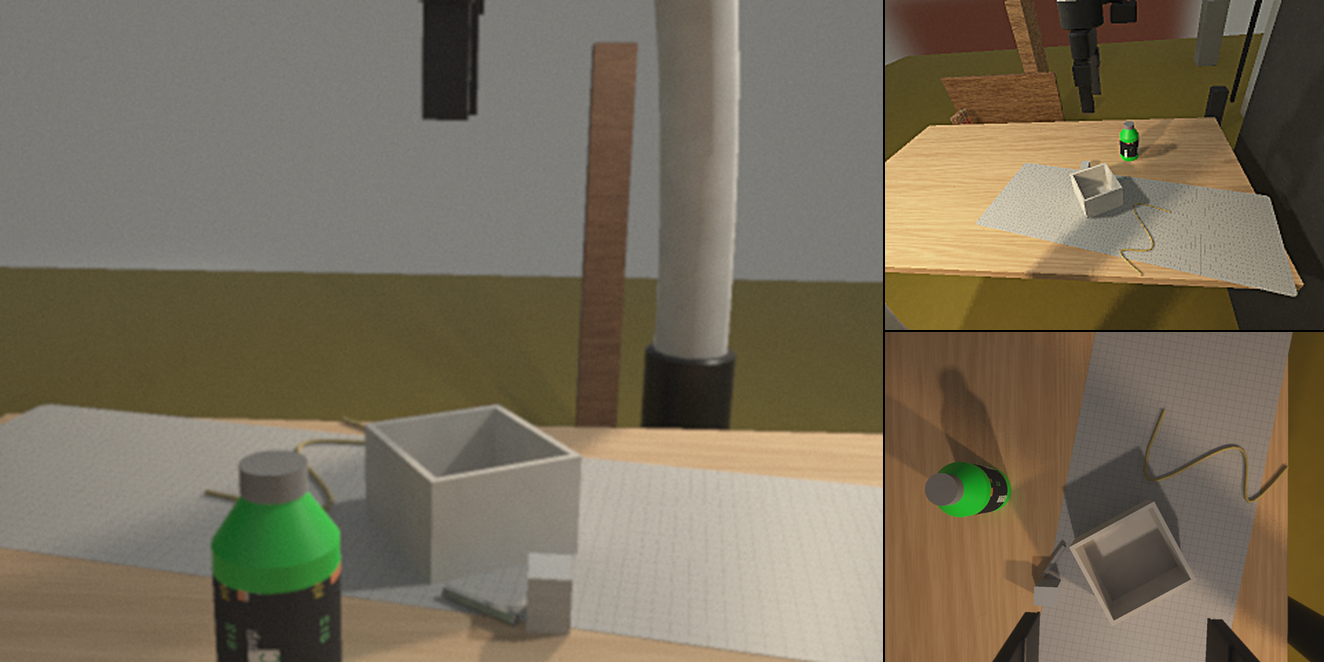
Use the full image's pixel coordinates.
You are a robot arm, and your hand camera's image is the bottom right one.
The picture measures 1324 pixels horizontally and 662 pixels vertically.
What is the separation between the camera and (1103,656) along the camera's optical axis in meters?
0.403

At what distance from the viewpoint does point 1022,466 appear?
1.309 ft

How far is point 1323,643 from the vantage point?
1.791 ft

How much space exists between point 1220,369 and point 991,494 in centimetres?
32.0

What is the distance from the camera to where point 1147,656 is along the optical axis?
403mm

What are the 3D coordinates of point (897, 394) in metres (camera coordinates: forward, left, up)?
(0.398, 0.266, 0.132)

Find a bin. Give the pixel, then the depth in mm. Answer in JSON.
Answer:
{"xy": [1132, 562], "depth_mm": 398}

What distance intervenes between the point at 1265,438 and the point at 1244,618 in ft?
0.767

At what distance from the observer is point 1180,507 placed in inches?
15.71

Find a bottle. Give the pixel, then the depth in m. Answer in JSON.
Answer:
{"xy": [968, 489], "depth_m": 0.301}

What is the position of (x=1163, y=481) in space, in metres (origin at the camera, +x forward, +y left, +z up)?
(0.398, -0.076, 0.019)

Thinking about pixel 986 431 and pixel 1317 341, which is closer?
pixel 986 431

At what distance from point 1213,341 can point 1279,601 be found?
13.59 inches

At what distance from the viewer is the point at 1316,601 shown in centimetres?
109.6

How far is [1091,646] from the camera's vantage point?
0.403 metres

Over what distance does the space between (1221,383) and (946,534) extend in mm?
404

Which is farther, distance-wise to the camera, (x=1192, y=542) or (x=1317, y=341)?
(x=1317, y=341)

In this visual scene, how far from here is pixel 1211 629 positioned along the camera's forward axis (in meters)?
0.133
